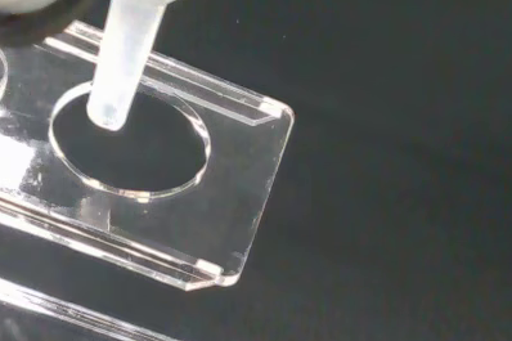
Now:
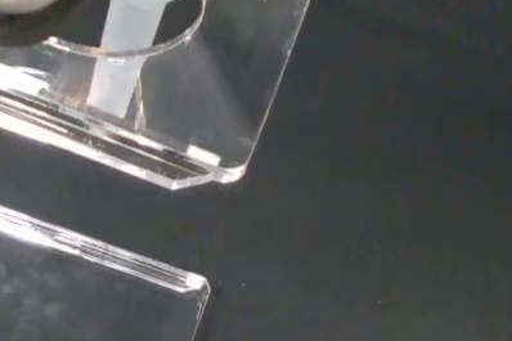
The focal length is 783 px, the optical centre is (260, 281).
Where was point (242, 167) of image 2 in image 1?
[237, 275]
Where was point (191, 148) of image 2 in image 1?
[199, 261]
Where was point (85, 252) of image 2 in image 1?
[94, 326]
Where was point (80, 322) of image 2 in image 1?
out of view
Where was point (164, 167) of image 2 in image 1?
[180, 275]
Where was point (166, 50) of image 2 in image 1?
[181, 190]
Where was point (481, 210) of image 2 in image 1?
[431, 286]
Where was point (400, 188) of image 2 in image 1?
[362, 267]
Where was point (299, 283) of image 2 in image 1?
out of view
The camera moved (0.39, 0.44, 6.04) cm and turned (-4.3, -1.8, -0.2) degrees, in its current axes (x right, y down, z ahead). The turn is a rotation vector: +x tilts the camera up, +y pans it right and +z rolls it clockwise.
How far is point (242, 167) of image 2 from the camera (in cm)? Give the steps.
Same point in image 1: (237, 275)
Lens distortion: small
Without the rotation = (237, 275) rotated by (4.3, 1.8, 0.2) degrees = (262, 216)
Parallax in y = 216 - 167 = 49 px
Pixels from centre = 216 - 281 = -65 px
Depth = (focal length · move down - pixels from centre · move ahead) / parallax = (783 · 0.44 - (-65) · 6.04) / 49 = (344.52 - (-392.6)) / 49 = 737.12 / 49 = 15.0 cm
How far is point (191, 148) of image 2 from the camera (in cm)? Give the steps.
Same point in image 1: (199, 261)
Lens distortion: small
Without the rotation = (199, 261) rotated by (4.3, 1.8, 0.2) degrees = (224, 202)
Parallax in y = 202 - 148 = 54 px
Pixels from centre = 202 - 281 = -79 px
Depth = (focal length · move down - pixels from centre · move ahead) / parallax = (783 · 0.44 - (-79) · 6.04) / 54 = (344.52 - (-477.16)) / 54 = 821.68 / 54 = 15.2 cm
